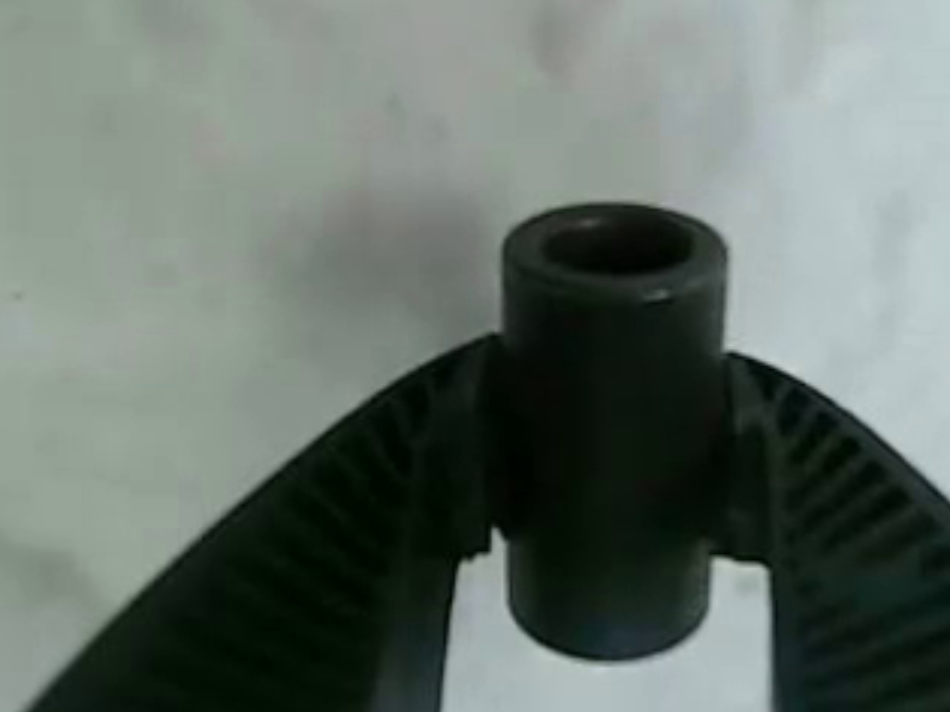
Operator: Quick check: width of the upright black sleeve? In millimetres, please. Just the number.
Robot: 18
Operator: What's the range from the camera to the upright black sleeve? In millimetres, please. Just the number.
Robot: 113
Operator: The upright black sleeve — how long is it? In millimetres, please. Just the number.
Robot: 41
